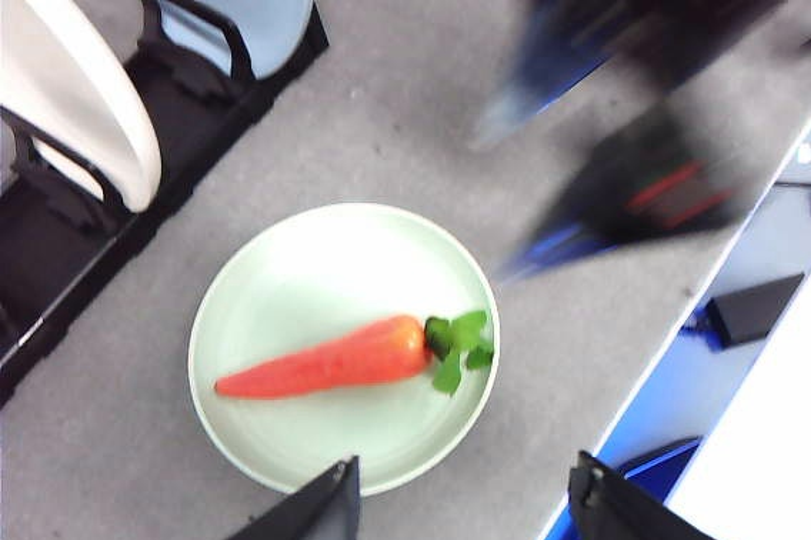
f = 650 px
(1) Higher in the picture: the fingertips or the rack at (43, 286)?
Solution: the rack at (43, 286)
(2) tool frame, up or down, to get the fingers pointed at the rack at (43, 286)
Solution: down
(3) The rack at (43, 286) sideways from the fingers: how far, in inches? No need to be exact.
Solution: 12 inches left
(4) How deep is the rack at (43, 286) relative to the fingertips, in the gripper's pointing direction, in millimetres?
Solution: roughly 324 millimetres
